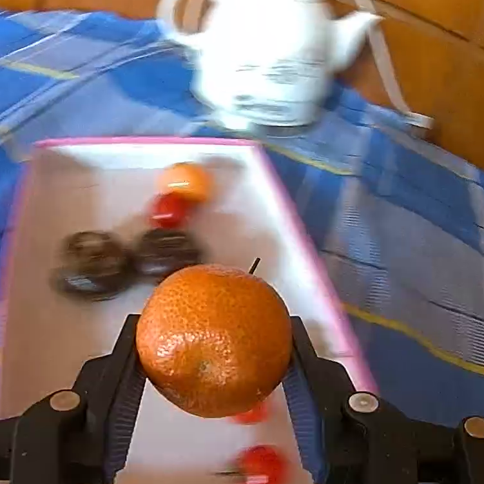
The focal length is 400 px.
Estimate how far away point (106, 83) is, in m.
0.415
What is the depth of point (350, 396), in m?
0.076
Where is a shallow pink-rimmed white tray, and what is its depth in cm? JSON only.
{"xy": [260, 229], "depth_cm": 30.3}
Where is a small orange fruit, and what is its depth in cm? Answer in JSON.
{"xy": [187, 180], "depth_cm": 29.2}
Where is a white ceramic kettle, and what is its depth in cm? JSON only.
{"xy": [267, 44], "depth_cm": 35.7}
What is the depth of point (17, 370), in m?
0.184
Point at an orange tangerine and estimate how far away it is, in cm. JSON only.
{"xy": [213, 340], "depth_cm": 9.4}
